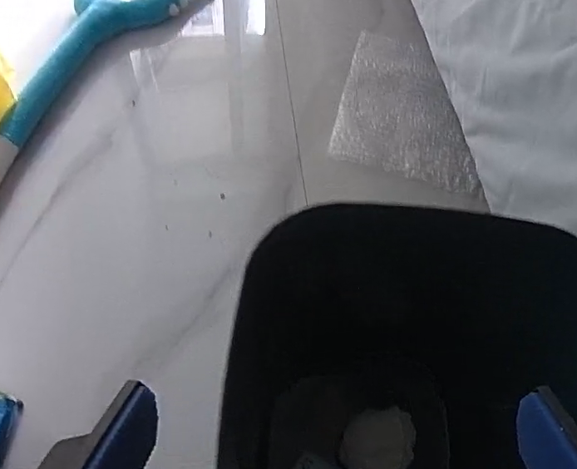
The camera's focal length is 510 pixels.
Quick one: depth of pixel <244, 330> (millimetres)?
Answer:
I'd estimate 246 millimetres.
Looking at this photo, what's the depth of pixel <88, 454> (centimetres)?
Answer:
8.5 centimetres.
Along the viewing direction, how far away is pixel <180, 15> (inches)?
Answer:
31.8 inches or so.
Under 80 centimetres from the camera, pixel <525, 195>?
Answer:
Yep
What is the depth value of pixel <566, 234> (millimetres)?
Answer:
Estimated at 267 millimetres.
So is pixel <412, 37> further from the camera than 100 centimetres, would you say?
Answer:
Nope
